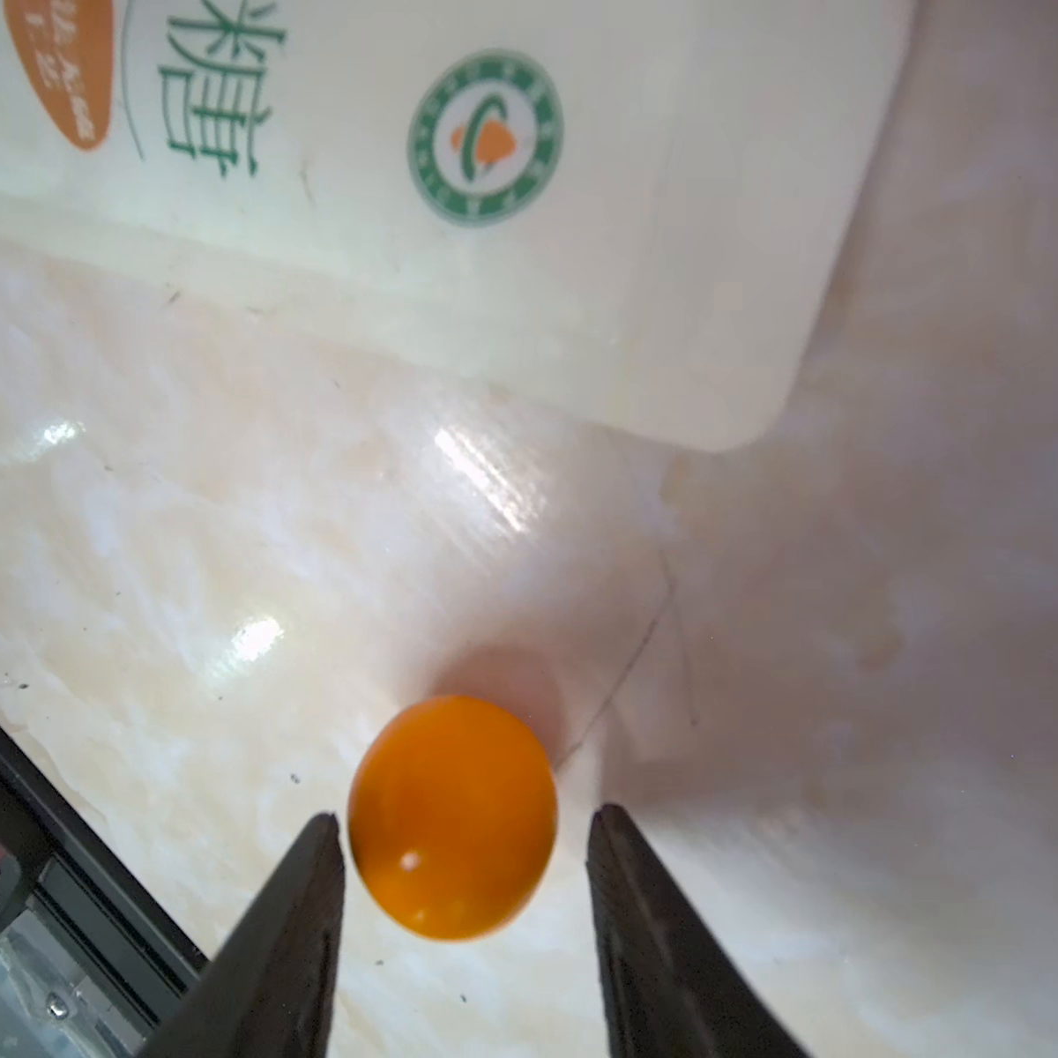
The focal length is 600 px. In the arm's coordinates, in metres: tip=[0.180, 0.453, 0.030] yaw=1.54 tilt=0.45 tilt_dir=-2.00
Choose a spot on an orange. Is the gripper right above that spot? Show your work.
Orange: pixel (450, 802)
Going straight down, the gripper lands at: (460, 842)
Gap right in the image: about 0.002 m
Gap up in the image: about 0.014 m
Image right, in the arm's axes = (cos(yaw), sin(yaw)) = (cos(1.54), sin(1.54)) = (0.031, 1.000)
Image up, in the arm's axes = (-sin(yaw), cos(yaw)) = (-1.000, 0.031)
Move = gap right * image right + gap up * image up = 0.002 * (0.031, 1.000) + 0.014 * (-1.000, 0.031) = (-0.014, 0.002) m
Goal = tip + move = (0.180, 0.453) + (-0.014, 0.002) = (0.166, 0.455) m
Distance to move = sqrt((-0.014)^2 + 0.002^2) = 0.014 m
Lined up (within 0.02 m)? 0.014 < 0.02, so yes
